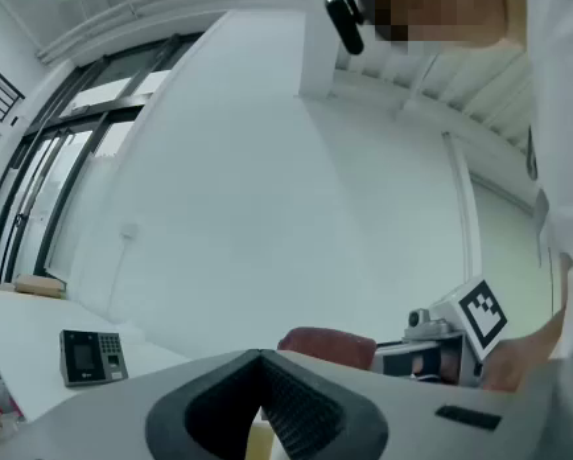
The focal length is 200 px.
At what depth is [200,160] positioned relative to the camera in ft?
3.492

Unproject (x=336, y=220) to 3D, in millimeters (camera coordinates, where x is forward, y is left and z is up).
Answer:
(975, -240, 49)

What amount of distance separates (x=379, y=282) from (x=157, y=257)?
1085 mm

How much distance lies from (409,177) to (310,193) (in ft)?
2.042

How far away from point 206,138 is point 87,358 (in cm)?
122.4

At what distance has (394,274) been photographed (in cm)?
90.8

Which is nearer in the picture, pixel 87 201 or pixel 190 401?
pixel 190 401

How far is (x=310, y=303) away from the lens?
2.736 feet

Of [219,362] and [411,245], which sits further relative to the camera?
[411,245]

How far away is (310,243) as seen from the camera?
3.034 feet

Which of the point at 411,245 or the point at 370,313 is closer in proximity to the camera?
the point at 370,313

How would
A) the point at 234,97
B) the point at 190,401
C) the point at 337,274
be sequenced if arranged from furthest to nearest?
the point at 234,97, the point at 337,274, the point at 190,401

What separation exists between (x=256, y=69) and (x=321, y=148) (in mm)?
998

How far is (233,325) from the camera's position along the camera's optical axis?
0.766m

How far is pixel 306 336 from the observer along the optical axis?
175 mm

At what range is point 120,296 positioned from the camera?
778 millimetres

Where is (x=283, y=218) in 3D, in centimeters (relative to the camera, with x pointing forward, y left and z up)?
(96.0, 1.5, 5.4)

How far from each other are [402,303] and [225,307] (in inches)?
32.37

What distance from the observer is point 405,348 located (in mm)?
154

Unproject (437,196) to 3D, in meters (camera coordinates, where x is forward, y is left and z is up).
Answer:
(1.086, -0.905, 0.217)

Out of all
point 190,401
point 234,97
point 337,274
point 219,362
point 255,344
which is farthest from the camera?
point 234,97

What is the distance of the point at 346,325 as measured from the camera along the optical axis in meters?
0.809

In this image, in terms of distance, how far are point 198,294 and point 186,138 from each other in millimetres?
969
